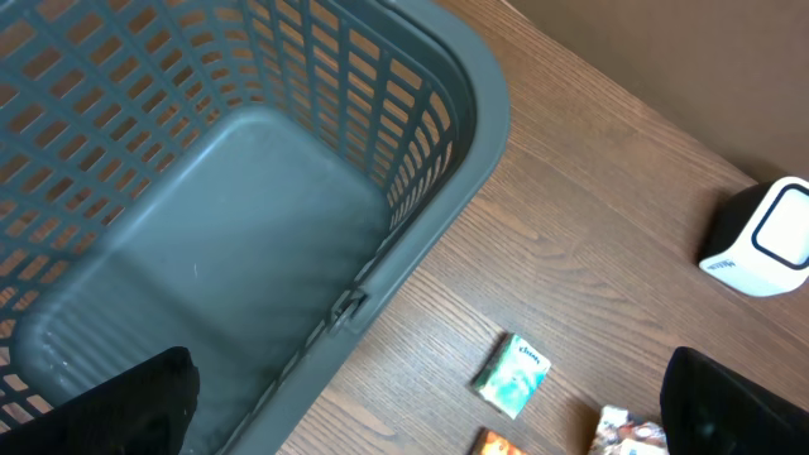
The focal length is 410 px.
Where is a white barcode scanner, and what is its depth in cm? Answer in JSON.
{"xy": [754, 257], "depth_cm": 46.6}
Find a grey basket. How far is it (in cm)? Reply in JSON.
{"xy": [254, 140], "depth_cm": 48.7}
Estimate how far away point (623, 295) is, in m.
0.506
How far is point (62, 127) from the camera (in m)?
0.320
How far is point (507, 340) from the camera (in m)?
0.454
